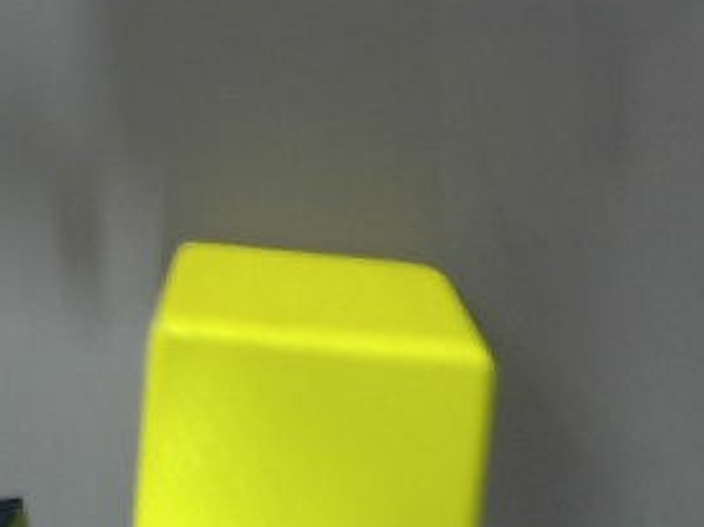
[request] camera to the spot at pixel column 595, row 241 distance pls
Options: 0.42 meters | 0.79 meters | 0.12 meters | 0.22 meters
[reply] 0.22 meters
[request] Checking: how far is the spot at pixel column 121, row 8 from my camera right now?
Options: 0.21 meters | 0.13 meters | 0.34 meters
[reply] 0.21 meters
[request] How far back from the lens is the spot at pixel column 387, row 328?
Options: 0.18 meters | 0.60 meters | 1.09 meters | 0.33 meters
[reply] 0.18 meters
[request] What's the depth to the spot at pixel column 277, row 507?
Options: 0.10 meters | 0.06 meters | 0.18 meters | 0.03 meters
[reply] 0.18 meters
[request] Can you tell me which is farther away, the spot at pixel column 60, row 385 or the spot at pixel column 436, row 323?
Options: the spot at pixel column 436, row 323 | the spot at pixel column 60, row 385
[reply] the spot at pixel column 60, row 385
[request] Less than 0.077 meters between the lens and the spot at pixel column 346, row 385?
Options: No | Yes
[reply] No
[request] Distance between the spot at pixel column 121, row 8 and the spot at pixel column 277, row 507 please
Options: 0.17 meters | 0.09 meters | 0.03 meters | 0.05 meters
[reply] 0.09 meters
